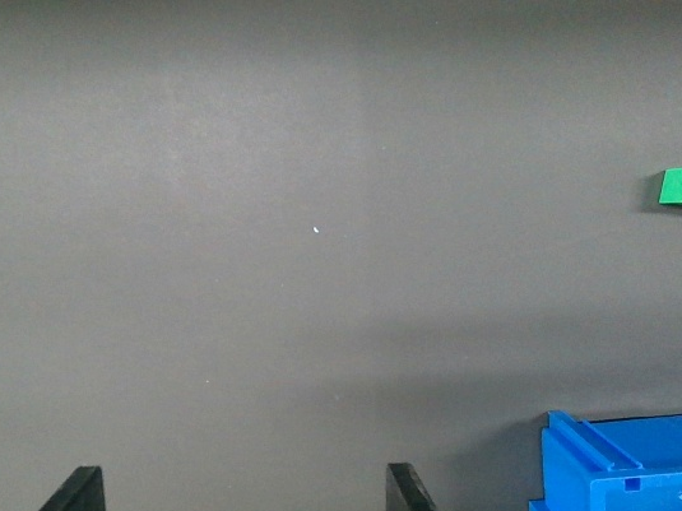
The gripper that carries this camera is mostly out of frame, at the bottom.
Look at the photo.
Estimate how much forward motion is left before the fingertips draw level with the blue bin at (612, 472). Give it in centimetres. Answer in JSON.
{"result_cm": 27.4}
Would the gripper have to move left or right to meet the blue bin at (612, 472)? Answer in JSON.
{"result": "right"}
